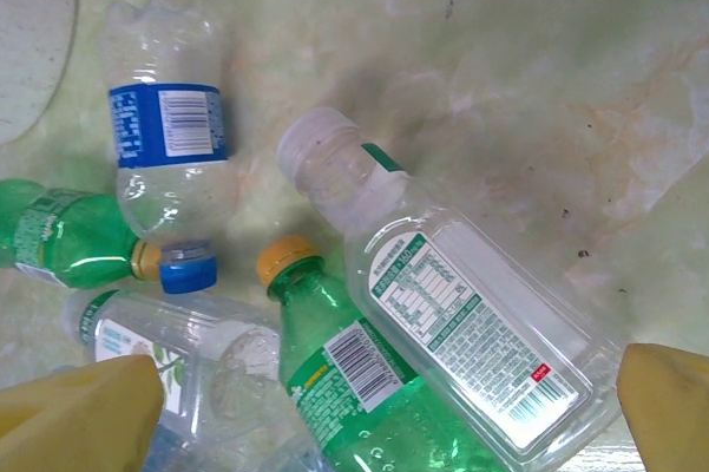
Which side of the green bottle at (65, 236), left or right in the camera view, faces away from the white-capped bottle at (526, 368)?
left

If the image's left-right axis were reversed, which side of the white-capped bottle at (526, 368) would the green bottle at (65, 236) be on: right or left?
right

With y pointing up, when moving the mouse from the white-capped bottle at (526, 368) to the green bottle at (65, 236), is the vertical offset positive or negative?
positive

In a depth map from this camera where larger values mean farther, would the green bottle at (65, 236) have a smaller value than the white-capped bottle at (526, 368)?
no

